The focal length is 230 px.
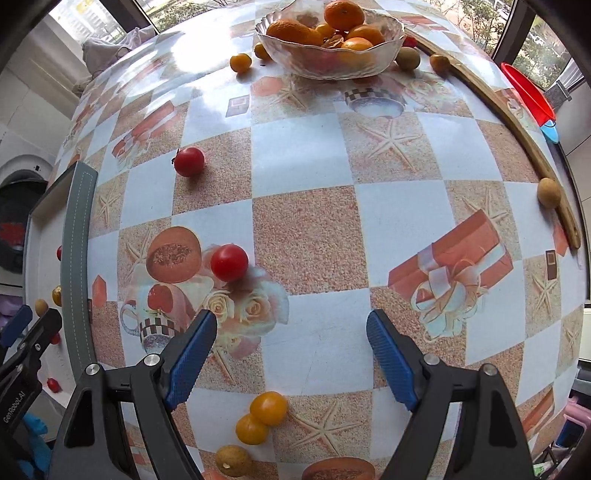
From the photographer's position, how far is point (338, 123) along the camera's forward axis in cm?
15.1

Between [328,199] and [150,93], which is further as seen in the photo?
[150,93]

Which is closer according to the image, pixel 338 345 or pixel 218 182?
pixel 338 345

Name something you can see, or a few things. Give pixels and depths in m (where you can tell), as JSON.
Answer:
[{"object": "fruit bowl", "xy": [330, 54]}, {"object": "red tomato", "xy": [229, 262], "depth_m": 0.120}]

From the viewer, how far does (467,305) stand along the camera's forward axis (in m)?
0.111

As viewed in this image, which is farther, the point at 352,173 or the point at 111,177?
the point at 111,177

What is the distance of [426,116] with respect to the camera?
14.3 cm

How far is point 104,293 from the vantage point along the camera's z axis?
0.152 metres

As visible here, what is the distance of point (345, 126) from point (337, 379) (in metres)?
0.168

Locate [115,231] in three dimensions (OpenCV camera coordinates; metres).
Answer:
(-0.166, -0.011, 0.163)

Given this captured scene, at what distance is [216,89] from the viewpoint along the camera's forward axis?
0.180m

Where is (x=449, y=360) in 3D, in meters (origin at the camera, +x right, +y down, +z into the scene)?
(0.099, 0.074, 0.106)

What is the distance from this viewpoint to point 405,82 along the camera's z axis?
153 mm

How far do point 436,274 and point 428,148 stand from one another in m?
0.091

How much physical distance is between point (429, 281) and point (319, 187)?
90 millimetres

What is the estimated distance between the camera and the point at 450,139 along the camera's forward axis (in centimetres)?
13.6

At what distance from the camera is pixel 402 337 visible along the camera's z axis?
8.4cm

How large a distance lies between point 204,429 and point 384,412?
12.9 cm
